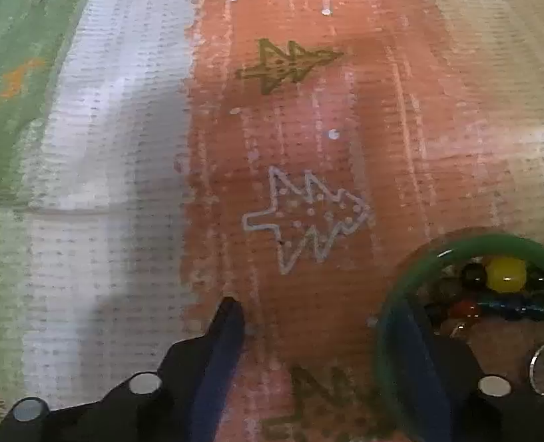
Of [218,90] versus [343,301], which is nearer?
[343,301]

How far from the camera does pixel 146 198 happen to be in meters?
0.140

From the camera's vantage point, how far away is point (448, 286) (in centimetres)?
11.9

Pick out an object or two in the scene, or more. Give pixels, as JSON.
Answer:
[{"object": "dark multicoloured bead bracelet", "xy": [505, 283]}]

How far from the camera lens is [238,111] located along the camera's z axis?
14.8 cm

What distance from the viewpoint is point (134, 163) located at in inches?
5.71

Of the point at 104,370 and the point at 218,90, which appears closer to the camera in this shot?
the point at 104,370

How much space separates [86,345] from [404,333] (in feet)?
0.327

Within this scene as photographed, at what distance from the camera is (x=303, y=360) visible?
0.384 ft

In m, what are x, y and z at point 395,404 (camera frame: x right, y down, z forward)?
(0.034, 0.053, 0.105)

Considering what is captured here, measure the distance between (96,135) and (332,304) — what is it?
4.37 inches

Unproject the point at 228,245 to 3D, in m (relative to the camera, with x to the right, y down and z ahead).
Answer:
(-0.014, 0.008, 0.133)

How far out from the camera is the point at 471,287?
118 millimetres

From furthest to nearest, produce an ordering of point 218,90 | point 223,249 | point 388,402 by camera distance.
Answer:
point 218,90
point 223,249
point 388,402

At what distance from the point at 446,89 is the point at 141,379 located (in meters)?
0.140

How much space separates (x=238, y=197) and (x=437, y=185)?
6.8cm

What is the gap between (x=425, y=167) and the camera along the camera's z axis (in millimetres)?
133

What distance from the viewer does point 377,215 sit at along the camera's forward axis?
13.1cm
